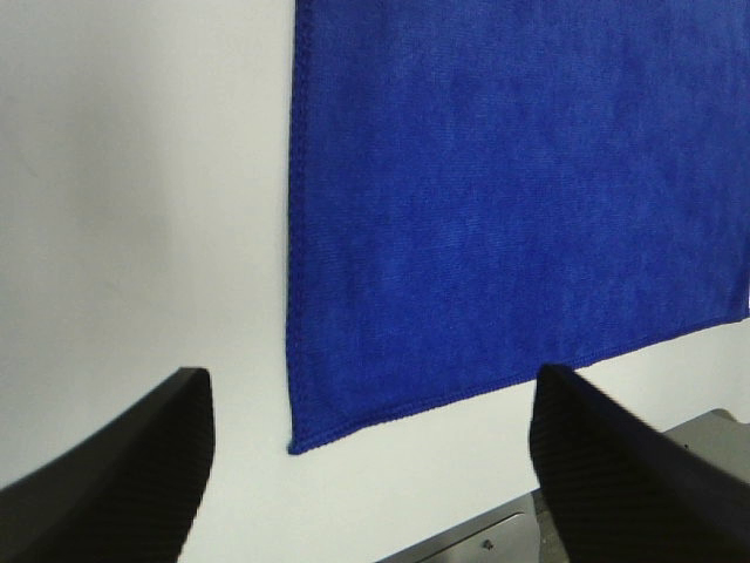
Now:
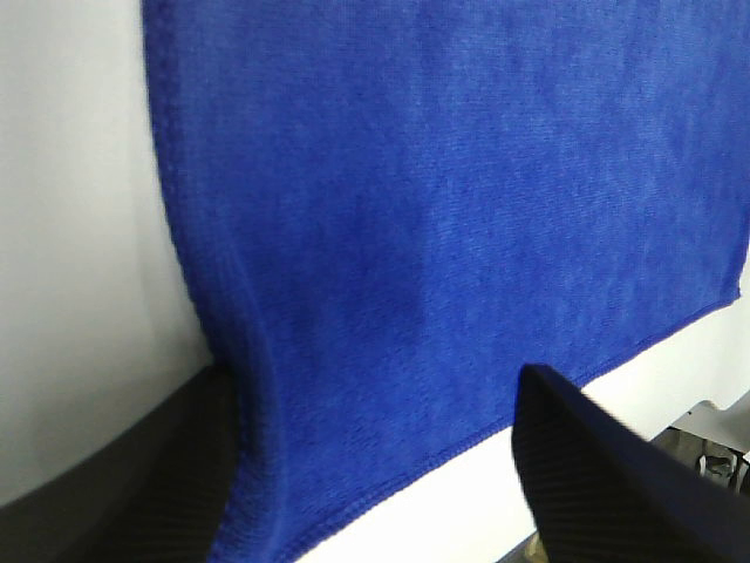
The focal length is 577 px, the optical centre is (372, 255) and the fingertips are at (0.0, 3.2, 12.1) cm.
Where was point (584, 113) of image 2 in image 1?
[580, 149]
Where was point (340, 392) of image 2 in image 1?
[397, 325]
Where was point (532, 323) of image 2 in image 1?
[542, 303]
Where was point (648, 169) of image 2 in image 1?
[642, 195]
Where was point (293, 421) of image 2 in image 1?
[366, 339]
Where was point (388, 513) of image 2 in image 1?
[432, 419]
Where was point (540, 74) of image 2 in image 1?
[542, 121]
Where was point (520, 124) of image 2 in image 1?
[527, 155]
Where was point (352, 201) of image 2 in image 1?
[407, 198]
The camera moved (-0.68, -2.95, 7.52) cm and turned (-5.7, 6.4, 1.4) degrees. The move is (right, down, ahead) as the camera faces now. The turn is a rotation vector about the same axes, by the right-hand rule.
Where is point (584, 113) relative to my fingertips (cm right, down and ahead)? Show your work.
In image 1: (580, 149)
Lens distortion: small
Without the rotation = (580, 149) rotated by (5.7, -6.4, -1.4) degrees = (510, 89)
Shift in x = 510 - 584 = -74 px
Pixels from centre = 510 - 372 = 138 px
Depth = (focal length * move right - pixels from centre * move ahead) / shift = (577 * (-0.68) - 138 * 7.52) / (-74) = (-392.36 - 1037.76) / (-74) = -1430.12 / (-74) = 19.3 cm
Right of the camera = (x - centre x) * depth / focal length = (584 - 372) * 19.3 / 577 = 7.1 cm
Down from the camera = (y - centre y) * depth / focal length = (113 - 255) * 19.3 / 577 = -4.7 cm
From the fingertips = (right, down, depth) - fingertips = (7.1, -4.7, 19.3) - (0.0, 3.2, 12.1) = (7.1, -7.9, 7.2) cm
Between the fingers? no
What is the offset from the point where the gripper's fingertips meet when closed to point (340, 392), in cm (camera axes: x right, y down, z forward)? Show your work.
In image 1: (397, 325)
Lens distortion: small
Without the rotation = (397, 325) rotated by (5.7, -6.4, -1.4) degrees = (333, 267)
Shift in y = 267 - 392 = -125 px
Pixels from centre = 267 - 255 = 12 px
Depth = (focal length * move down - pixels from centre * move ahead) / shift = (577 * (-2.95) - 12 * 7.52) / (-125) = (-1702.15 - 90.24) / (-125) = -1792.39 / (-125) = 14.3 cm
Right of the camera = (x - centre x) * depth / focal length = (340 - 372) * 14.3 / 577 = -0.8 cm
Down from the camera = (y - centre y) * depth / focal length = (392 - 255) * 14.3 / 577 = 3.4 cm
From the fingertips = (right, down, depth) - fingertips = (-0.8, 3.4, 14.3) - (0.0, 3.2, 12.1) = (-0.8, 0.2, 2.2) cm
Between the fingers? no
